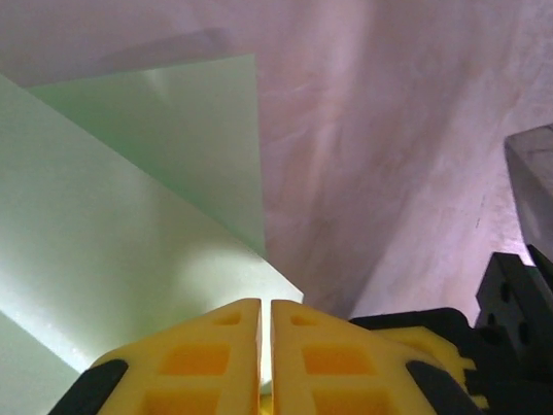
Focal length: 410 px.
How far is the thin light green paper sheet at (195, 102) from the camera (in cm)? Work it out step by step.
True span ≈ 3.2 cm
Edges: (147, 172), (227, 58)
Span in the image = √((227 − 147)² + (172 − 58)²) = 139 px
Depth = focal length × true span ÷ span in the image = 410 × 3.2 ÷ 139 = 9.4 cm
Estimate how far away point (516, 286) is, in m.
0.13
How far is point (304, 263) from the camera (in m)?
0.13
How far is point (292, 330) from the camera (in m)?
0.07
